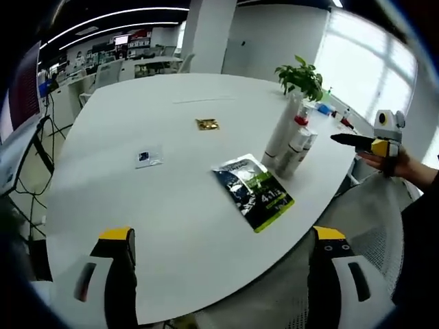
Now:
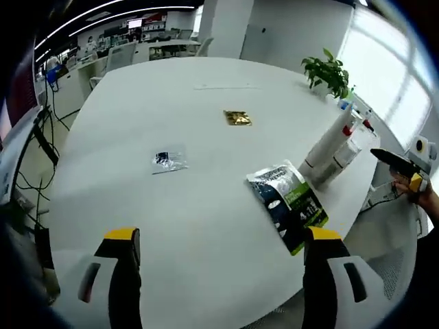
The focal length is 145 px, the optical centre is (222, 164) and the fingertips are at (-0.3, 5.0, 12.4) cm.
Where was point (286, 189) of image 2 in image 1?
[247, 176]
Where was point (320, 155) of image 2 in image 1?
[275, 143]
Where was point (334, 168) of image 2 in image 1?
[290, 155]
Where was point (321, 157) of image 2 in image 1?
[278, 147]
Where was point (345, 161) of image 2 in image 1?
[299, 146]
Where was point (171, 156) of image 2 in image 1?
[151, 155]
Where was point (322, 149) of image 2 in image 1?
[276, 138]
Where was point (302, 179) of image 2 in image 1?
[264, 169]
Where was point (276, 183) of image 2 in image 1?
[237, 171]
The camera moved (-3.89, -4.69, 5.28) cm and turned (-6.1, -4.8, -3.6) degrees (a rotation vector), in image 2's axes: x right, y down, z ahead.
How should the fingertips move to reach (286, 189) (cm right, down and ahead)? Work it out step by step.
Match in image 1: (247, 176)
Lens distortion: too large to triangulate
Estimated depth ≈ 24.2 cm
Right of the camera ≈ 11.6 cm
Down from the camera ≈ 4.6 cm
From the fingertips = (right, down, depth) − fingertips = (11.6, 4.6, 24.2) − (-0.3, 5.0, 12.4) = (11.9, -0.4, 11.8) cm
Between the fingers? no
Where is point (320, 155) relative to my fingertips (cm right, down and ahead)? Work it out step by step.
Match in image 1: (275, 143)
Lens distortion: too large to triangulate
Estimated depth ≈ 22.5 cm
Right of the camera ≈ 18.3 cm
Down from the camera ≈ -1.6 cm
From the fingertips = (right, down, depth) − fingertips = (18.3, -1.6, 22.5) − (-0.3, 5.0, 12.4) = (18.6, -6.6, 10.1) cm
Between the fingers? no
